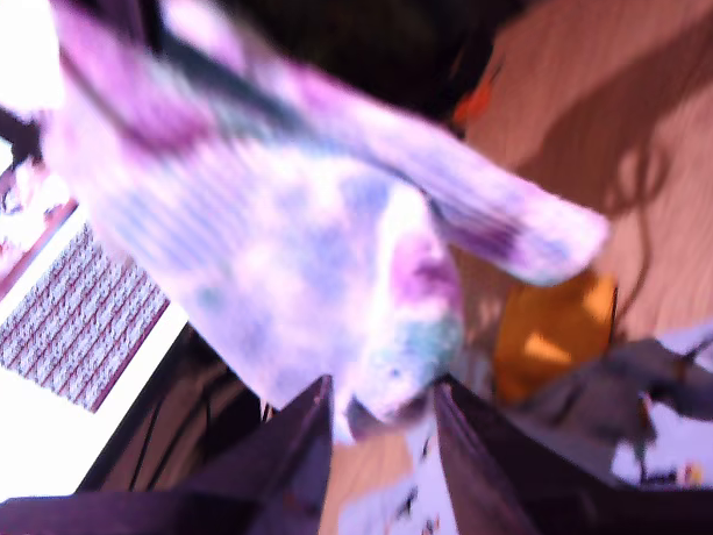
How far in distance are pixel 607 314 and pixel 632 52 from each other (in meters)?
0.28

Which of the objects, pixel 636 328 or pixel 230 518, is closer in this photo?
pixel 230 518

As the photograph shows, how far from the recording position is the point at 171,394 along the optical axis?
0.59 m

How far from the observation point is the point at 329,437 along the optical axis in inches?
4.70

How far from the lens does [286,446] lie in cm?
9.4

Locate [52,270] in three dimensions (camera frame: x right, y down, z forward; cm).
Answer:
(-26.8, 0.3, 47.2)

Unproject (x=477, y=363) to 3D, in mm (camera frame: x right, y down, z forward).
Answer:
(83, 66, 358)

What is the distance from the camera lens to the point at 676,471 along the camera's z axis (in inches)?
8.64

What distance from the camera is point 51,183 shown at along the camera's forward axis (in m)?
0.48

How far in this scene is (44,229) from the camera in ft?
1.56

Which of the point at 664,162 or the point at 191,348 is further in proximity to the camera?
the point at 191,348

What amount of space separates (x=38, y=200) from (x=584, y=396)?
46.7 centimetres

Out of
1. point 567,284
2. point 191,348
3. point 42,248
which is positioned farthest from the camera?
point 191,348

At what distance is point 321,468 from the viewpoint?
11.3 cm

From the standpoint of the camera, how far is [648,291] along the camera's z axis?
0.954 feet

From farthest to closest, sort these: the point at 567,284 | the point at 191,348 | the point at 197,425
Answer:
the point at 197,425 > the point at 191,348 > the point at 567,284

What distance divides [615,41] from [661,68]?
0.300ft

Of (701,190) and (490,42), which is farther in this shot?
(490,42)

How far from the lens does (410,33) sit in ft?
2.21

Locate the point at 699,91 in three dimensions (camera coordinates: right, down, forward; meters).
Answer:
(0.234, -0.120, 0.357)

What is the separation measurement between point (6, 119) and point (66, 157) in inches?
15.72

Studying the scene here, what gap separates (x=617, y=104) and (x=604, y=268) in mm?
169

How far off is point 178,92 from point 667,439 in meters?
0.24
